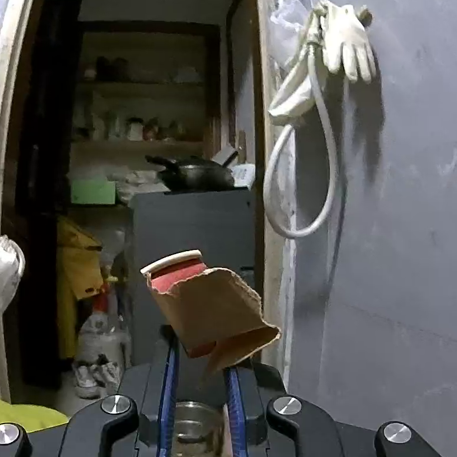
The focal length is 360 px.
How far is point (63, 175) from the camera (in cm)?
174.5
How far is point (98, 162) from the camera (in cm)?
197.7
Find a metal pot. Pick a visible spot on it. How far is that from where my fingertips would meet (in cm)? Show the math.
Where the fingertips would meet: at (197, 341), depth ≈ 12.9 cm
Metal pot: at (193, 174), depth ≈ 136.9 cm
Forward = object depth - fingertip depth = 136.9 - 12.9 = 124.0 cm
Right of the fingertips ≈ -0.7 cm
Down from the fingertips ≈ -29.4 cm
Distance = √(forward² + right² + down²) = √(124.0² + (-0.7)² + (-29.4)²) = 127.4 cm
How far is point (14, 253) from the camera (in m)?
0.18
